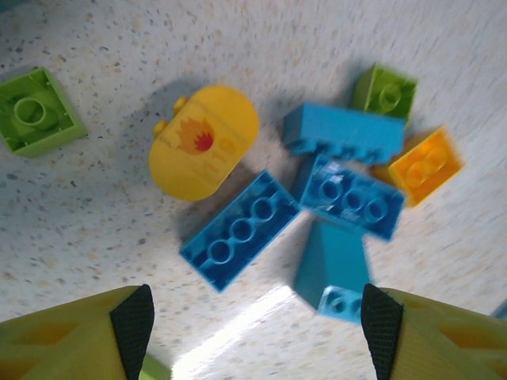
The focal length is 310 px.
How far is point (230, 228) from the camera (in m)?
0.164
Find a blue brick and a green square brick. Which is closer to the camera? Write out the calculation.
Blue brick: pixel (220, 251), depth ≈ 16.6 cm
Green square brick: pixel (40, 120), depth ≈ 14.4 cm
Comparison: 14.4 < 16.6
Closer: green square brick
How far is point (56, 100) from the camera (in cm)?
14.8
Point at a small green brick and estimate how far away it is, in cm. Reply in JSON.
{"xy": [155, 366], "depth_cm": 16.8}
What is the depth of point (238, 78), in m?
0.189
